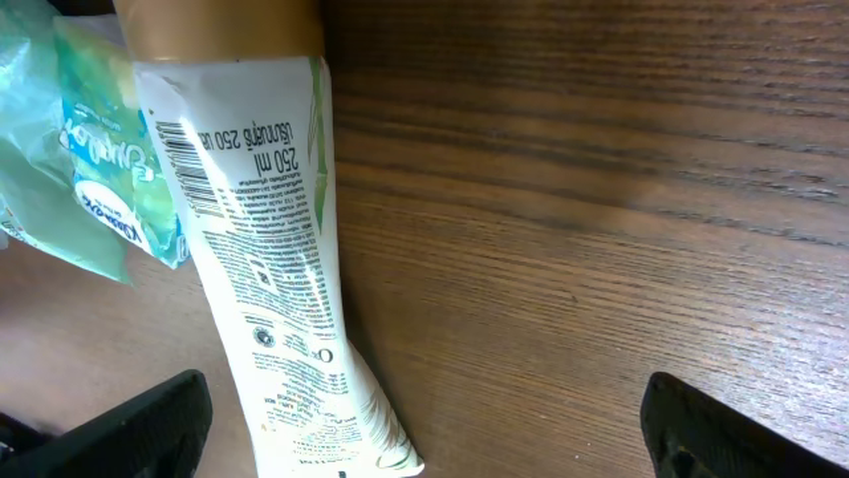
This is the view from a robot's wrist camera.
How big is the gap between the gripper tips and the small packet located at (120, 183)?
Answer: About 125mm.
Going by the picture from the wrist, should the gripper shift up or shift down to point at the barcode located at (181, 152)?
Answer: Looks like up.
In the direction the fingers point, how far is the barcode located at (181, 152) ahead of the jaws?
Answer: 29mm more.
